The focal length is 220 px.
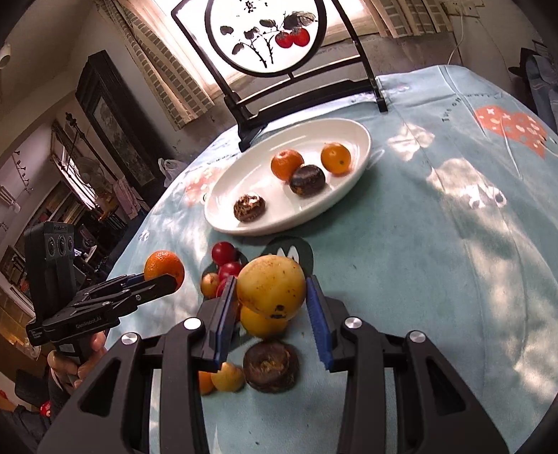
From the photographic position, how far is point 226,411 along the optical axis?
12.9cm

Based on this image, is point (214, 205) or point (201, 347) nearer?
point (201, 347)

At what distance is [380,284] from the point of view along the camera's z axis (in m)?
0.153

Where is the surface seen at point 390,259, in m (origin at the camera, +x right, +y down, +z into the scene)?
(0.092, 0.027, 0.163)

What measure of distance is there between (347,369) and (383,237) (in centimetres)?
14.0

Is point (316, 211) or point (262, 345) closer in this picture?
point (262, 345)

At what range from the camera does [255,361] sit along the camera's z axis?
13.8cm

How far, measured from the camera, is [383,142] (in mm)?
277

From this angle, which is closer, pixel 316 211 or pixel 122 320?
pixel 316 211

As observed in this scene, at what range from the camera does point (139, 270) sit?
1.202ft

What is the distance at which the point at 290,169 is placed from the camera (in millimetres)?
284

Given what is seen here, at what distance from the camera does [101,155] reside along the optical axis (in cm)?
153.6

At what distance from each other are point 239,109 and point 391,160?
0.428 metres

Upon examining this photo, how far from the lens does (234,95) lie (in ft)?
1.641

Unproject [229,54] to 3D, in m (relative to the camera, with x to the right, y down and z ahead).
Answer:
(-0.120, -0.434, 0.416)

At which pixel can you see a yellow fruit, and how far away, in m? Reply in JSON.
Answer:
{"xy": [271, 287], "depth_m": 0.107}

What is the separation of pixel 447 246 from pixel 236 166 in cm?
35.0

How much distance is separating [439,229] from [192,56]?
147.6cm
